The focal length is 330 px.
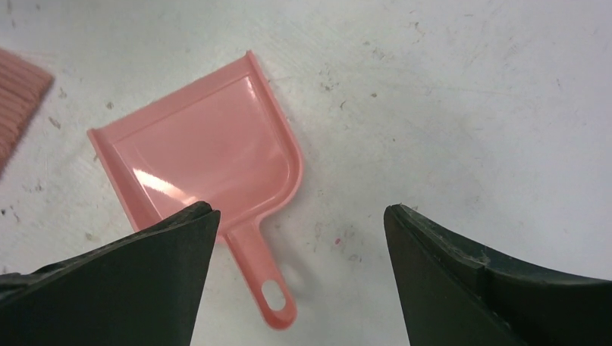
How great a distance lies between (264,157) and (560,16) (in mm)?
302

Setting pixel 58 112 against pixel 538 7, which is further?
pixel 538 7

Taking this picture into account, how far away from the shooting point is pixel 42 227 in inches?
10.34

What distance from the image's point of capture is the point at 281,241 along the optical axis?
281 mm

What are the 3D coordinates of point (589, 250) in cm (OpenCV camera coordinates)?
(26.9, 7.4, 30.8)

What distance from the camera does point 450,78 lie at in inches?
11.48

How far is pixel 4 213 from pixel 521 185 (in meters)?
0.44

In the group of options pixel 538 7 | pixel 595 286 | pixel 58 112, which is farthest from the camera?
pixel 538 7

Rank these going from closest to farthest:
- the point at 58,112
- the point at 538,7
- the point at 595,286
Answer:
the point at 595,286
the point at 58,112
the point at 538,7

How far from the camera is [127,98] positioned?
0.27m

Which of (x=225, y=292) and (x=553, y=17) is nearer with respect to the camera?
(x=225, y=292)

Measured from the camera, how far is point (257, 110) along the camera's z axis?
0.28 m

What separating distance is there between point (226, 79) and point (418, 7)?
0.18m

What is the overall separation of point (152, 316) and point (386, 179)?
0.23m

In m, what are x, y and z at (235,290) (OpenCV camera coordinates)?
(-0.060, 0.099, 0.278)

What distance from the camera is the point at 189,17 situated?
269 millimetres

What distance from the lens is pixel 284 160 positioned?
0.919 ft

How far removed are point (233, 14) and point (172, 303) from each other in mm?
244

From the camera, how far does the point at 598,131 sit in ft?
1.00

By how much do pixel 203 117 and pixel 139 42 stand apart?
0.08 metres

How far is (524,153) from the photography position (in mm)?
300

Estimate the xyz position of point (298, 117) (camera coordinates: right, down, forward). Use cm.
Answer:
(-0.6, -4.7, 28.0)

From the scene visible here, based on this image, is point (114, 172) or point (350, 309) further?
point (350, 309)
